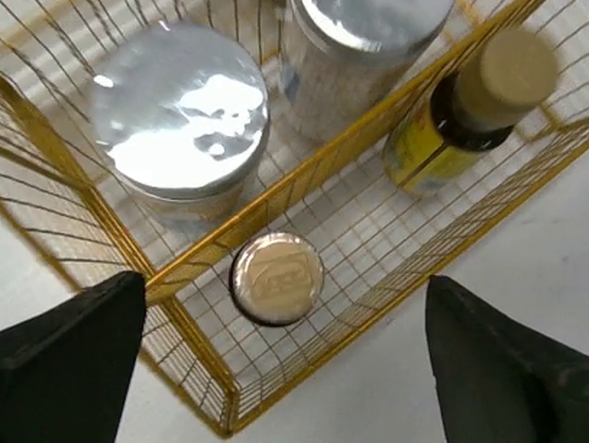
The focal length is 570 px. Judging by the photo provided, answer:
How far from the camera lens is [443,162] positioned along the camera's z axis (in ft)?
0.839

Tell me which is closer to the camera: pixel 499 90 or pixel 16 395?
pixel 16 395

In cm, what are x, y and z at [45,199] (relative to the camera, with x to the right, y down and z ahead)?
(-15.8, -1.4, 36.1)

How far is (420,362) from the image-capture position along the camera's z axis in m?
0.367

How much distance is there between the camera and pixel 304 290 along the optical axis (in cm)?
17.5

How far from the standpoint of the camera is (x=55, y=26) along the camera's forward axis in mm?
364

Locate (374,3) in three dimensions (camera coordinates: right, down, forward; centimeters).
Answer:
(2.7, -7.4, 19.1)

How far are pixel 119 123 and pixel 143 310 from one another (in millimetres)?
64

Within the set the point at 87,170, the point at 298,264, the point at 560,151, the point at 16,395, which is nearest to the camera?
the point at 16,395

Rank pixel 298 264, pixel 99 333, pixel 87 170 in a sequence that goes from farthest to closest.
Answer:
pixel 87 170 → pixel 298 264 → pixel 99 333

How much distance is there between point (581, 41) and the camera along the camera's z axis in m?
0.391

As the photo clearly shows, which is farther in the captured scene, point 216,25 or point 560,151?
point 216,25

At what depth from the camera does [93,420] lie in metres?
0.114

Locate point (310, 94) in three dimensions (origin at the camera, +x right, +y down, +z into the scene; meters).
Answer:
(0.007, -0.057, 0.254)

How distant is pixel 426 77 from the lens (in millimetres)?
220

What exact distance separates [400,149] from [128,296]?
18.2 cm

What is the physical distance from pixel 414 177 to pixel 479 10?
165 millimetres

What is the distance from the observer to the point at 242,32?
1.212 feet

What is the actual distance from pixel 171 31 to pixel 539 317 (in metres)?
0.306

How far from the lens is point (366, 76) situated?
0.705 ft

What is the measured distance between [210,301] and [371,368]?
0.365 ft

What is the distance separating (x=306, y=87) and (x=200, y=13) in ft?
0.514

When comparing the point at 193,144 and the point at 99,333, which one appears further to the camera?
the point at 193,144
